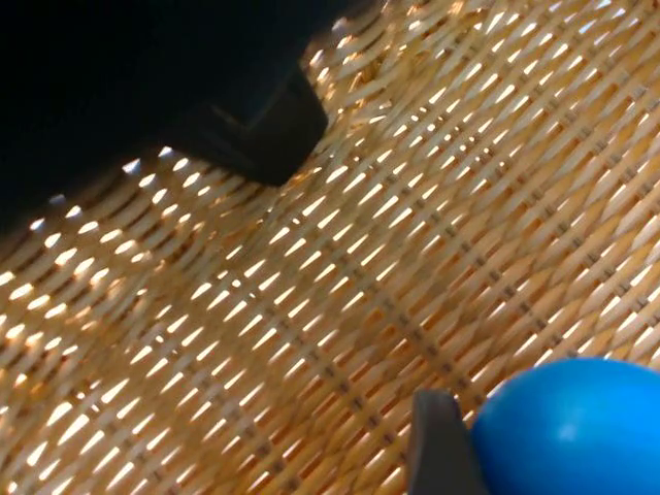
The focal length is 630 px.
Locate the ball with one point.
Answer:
[572, 429]

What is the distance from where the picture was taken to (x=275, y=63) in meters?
0.14

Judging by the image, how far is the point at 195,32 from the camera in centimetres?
12.9

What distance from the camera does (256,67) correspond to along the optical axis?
13.9 cm

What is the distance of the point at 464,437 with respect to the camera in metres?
0.10

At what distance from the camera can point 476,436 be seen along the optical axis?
112mm

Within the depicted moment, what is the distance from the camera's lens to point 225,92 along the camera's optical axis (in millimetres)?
137

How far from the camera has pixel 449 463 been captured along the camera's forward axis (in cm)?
8.9

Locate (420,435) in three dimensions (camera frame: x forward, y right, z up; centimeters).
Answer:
(9.8, 1.4, -2.6)

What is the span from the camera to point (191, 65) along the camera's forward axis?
0.13 metres

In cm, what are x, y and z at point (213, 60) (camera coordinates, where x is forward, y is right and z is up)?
(13.4, -2.4, 4.3)
